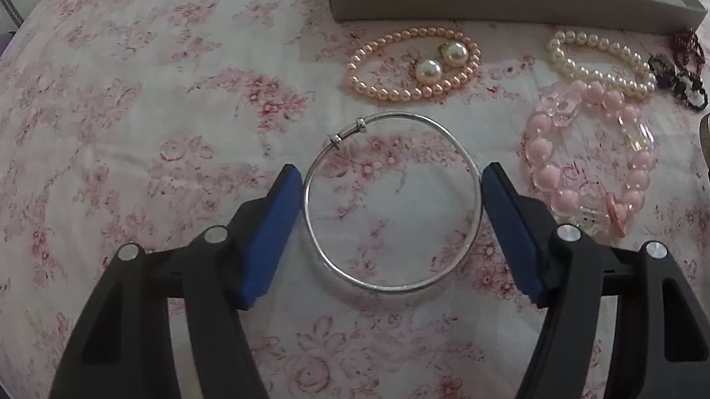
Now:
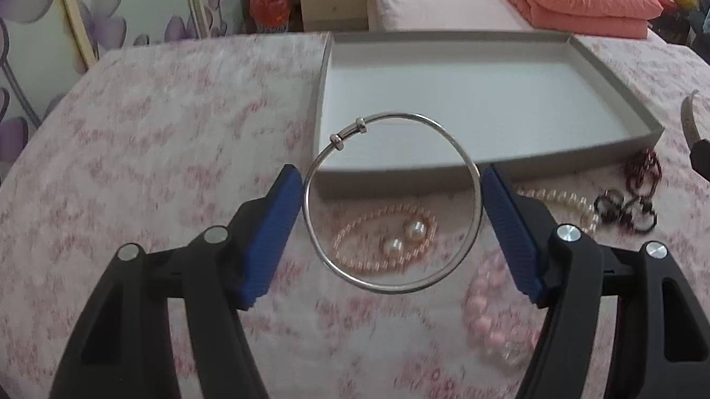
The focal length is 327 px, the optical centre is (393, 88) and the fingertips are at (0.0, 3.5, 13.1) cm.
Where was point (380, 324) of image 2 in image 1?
[411, 172]
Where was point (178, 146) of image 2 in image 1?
out of view
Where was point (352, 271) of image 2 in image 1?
[373, 101]
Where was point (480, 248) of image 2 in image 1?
[532, 86]
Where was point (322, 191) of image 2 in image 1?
[336, 12]
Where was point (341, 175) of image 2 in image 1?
out of view
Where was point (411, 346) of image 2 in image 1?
[454, 206]
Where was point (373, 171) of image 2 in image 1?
out of view
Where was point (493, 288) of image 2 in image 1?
[555, 132]
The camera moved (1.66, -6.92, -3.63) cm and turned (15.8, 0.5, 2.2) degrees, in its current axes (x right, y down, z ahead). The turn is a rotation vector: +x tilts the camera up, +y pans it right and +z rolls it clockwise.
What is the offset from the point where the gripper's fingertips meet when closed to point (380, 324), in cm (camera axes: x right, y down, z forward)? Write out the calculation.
In image 1: (411, 172)
Lens distortion: too large to triangulate
Estimated depth ~ 15.7 cm
Right of the camera ~ -0.8 cm
Down from the camera ~ 14.0 cm
Offset = (right, down, depth) - fingertips = (-0.8, 14.0, 15.7) - (0.0, 3.5, 13.1) = (-0.8, 10.5, 2.6) cm
If I closed now, would that point be between the fingertips? no
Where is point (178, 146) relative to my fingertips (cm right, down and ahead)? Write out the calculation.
In image 1: out of view, so can't triangulate
Estimated depth ~ 26.5 cm
Right of the camera ~ -20.9 cm
Down from the camera ~ 5.7 cm
Offset = (right, down, depth) - fingertips = (-20.9, 5.7, 26.5) - (0.0, 3.5, 13.1) = (-20.9, 2.2, 13.4) cm
If I closed now, would that point be between the fingertips? no
